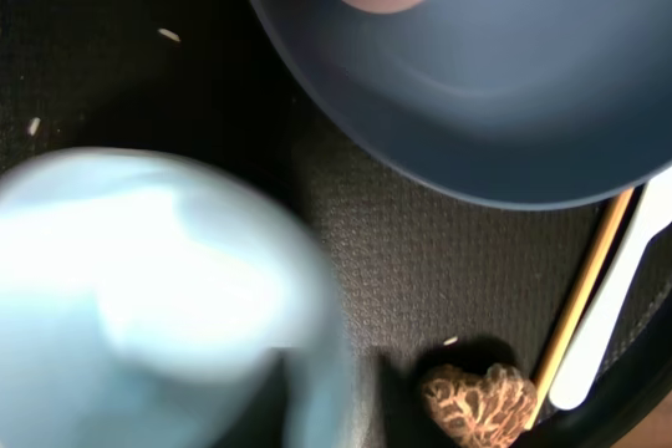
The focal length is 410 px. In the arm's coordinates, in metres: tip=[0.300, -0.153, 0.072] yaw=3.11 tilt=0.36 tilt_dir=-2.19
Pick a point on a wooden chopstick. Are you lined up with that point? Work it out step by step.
Wooden chopstick: at (614, 213)
Where the gripper would land: (293, 276)
Error right in the picture ≈ 0.150 m
Error up in the picture ≈ 0.026 m
Picture right, in the arm's axes = (cos(yaw), sin(yaw)) = (cos(3.11), sin(3.11)) = (-1.000, 0.032)
Picture up, in the arm's axes = (-sin(yaw), cos(yaw)) = (-0.032, -1.000)
Move = error right × picture right + error up × picture up = 0.150 × (-1.000, 0.032) + 0.026 × (-0.032, -1.000) = (-0.151, -0.021) m
Target = tip + move = (0.300, -0.153) + (-0.151, -0.021) = (0.149, -0.174) m
Length of the move = √((-0.151)² + (-0.021)²) = 0.152 m
Lined up (within 0.02 m)? 0.152 ≥ 0.02, so no
